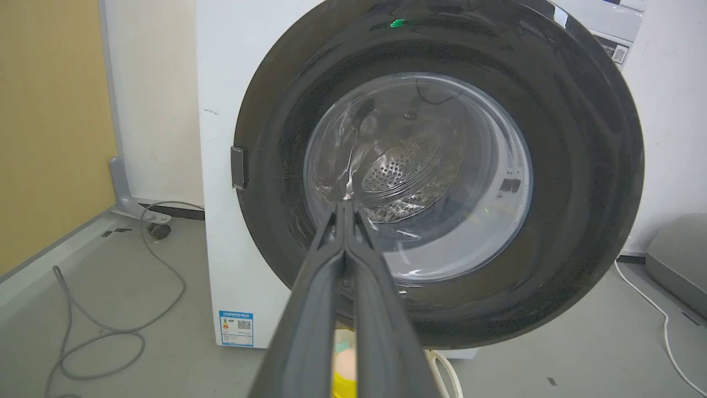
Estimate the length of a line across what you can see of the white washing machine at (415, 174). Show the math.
Actual size ~ 55.9 cm
Edge pixels: (203, 174), (642, 174)
Apparent size = 642 - 203 = 439 px
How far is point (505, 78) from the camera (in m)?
0.335
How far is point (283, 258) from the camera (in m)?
0.445
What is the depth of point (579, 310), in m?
0.885
